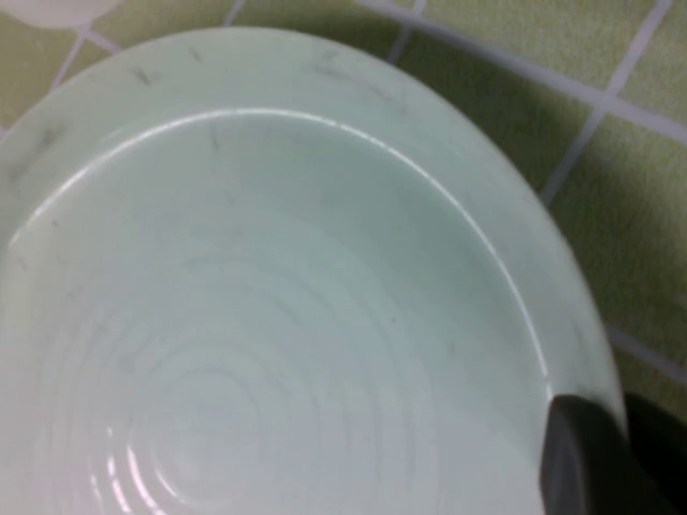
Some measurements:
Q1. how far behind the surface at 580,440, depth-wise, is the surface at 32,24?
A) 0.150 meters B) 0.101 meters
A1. B

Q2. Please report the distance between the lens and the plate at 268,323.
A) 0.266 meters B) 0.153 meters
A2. B

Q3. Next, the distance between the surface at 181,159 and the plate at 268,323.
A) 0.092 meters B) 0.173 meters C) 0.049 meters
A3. C

